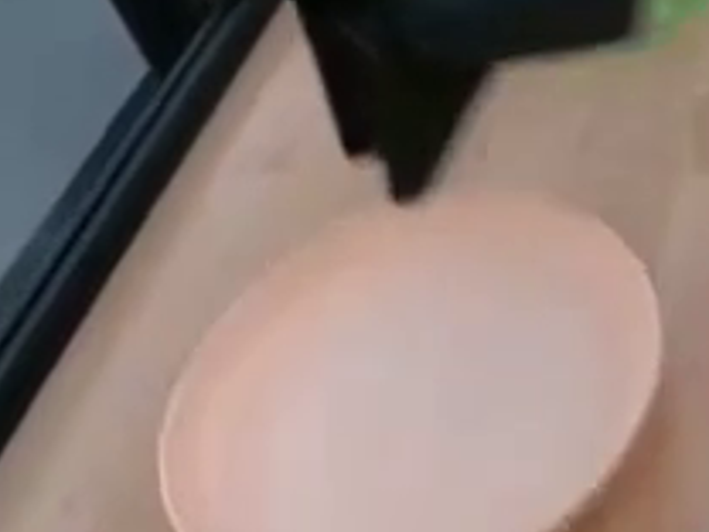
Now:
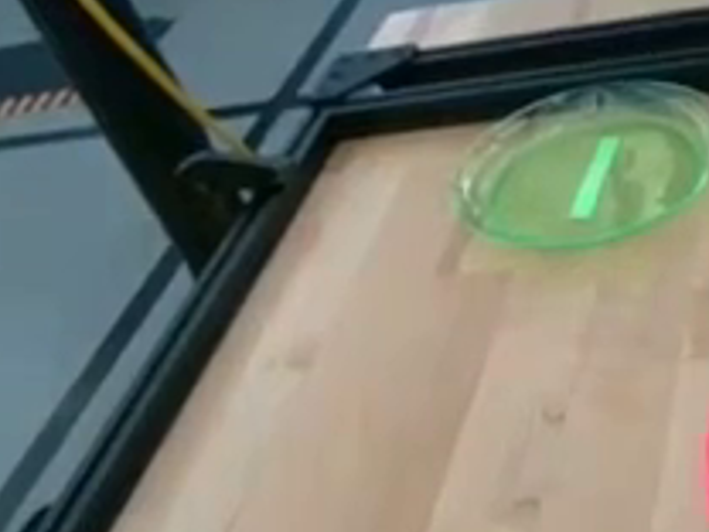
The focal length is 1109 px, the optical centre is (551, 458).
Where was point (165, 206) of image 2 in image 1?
[142, 24]
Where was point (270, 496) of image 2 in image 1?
[245, 297]
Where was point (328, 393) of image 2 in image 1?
[308, 195]
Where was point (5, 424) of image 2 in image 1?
out of view
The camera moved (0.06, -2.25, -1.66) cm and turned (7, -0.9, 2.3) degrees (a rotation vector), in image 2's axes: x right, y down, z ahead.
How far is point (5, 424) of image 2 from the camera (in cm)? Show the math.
Same point in image 1: out of view, so can't triangulate
Depth: about 210.2 cm
